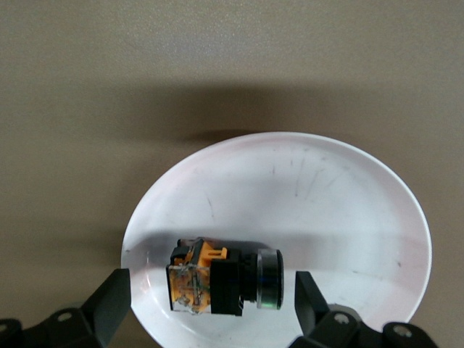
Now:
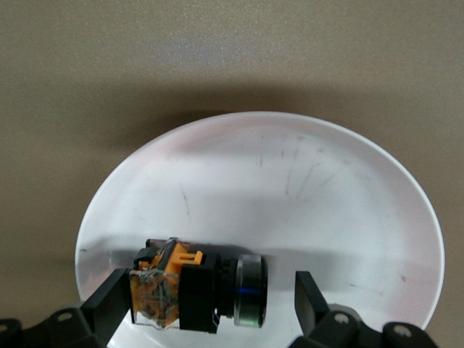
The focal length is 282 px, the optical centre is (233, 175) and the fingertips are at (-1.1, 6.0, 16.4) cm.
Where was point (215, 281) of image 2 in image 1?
[240, 272]
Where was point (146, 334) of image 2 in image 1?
[178, 321]
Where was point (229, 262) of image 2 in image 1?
[250, 256]
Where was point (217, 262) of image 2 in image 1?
[239, 257]
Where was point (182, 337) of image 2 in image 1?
[211, 320]
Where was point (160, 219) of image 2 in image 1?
[189, 221]
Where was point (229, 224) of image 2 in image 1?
[248, 223]
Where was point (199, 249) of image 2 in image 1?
[223, 245]
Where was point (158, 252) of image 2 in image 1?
[189, 250]
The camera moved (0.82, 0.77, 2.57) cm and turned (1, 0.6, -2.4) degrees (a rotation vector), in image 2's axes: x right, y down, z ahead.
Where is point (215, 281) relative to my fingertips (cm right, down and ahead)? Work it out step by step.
In image 1: (240, 272)
Lens distortion: small
With the camera's turn undone = (240, 272) rotated by (-1, -0.6, 2.4) degrees = (233, 278)
Shift in x = 233 - 215 = 18 px
Pixels from centre = 233 - 233 = 0 px
Depth = (focal length * move right - pixels from centre * move ahead) / shift = (282 * 0.82 - 0 * 2.57) / 18 = (231.24 - 0) / 18 = 231.24 / 18 = 12.8 cm
Right of the camera = (x - centre x) * depth / focal length = (215 - 233) * 12.8 / 282 = -0.8 cm
Down from the camera = (y - centre y) * depth / focal length = (281 - 175) * 12.8 / 282 = 4.8 cm
Offset = (right, down, depth) - fingertips = (-0.8, 4.8, 12.8) - (-1.1, 6.0, 16.4) = (0.3, -1.2, -3.6) cm
Between the fingers? maybe
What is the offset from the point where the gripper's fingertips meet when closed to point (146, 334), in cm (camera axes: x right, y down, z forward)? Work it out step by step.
In image 1: (178, 321)
Lens distortion: small
With the camera's turn undone = (178, 321) rotated by (-1, -0.6, 2.4) degrees = (168, 325)
Shift in x = 168 - 146 = 22 px
Pixels from centre = 168 - 233 = -65 px
Depth = (focal length * move right - pixels from centre * move ahead) / shift = (282 * 0.82 - (-65) * 2.57) / 22 = (231.24 - (-167.05)) / 22 = 398.29 / 22 = 18.1 cm
Right of the camera: about -5.7 cm
Down from the camera: about 10.4 cm
Offset = (right, down, depth) - fingertips = (-5.7, 10.4, 18.1) - (-1.1, 6.0, 16.4) = (-4.6, 4.4, 1.7) cm
Between the fingers? no
